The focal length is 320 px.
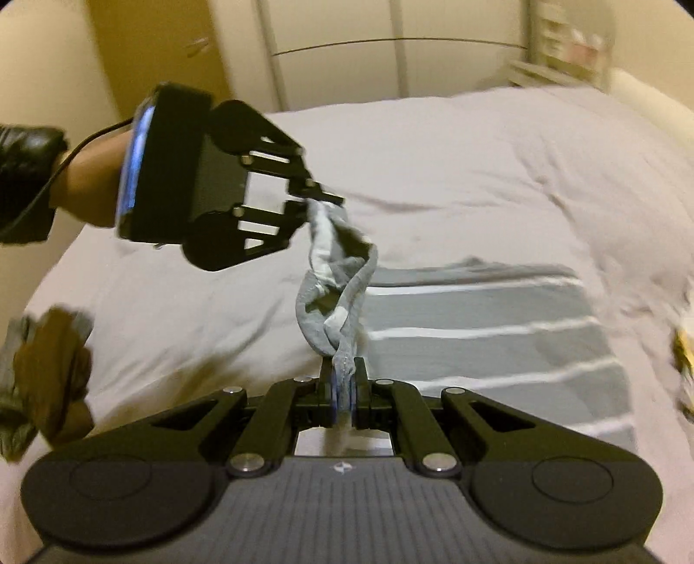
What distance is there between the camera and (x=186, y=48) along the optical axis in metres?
1.42

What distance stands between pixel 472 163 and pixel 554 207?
0.675 ft

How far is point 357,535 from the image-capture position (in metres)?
0.04

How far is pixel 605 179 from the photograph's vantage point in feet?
1.40

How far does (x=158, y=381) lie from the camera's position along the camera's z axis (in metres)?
0.35

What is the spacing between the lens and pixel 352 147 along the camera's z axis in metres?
0.69

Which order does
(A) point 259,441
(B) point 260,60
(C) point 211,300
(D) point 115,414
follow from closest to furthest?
(A) point 259,441 < (D) point 115,414 < (C) point 211,300 < (B) point 260,60

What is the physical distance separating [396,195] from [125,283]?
51.6cm

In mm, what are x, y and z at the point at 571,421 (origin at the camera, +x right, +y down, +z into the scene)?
(248, 139, 258)

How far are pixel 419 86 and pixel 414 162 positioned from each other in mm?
1575

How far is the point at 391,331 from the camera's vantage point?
0.38 metres

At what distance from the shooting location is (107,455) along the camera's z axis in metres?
0.04

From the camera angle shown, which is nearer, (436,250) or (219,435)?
(219,435)

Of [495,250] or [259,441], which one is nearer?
[259,441]

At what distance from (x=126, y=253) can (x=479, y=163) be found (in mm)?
747

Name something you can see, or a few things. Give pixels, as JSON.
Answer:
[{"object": "brown crumpled garment", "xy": [47, 372]}]

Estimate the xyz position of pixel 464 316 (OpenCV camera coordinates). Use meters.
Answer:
(0.153, 0.030, 0.378)

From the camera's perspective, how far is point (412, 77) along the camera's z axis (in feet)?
5.53
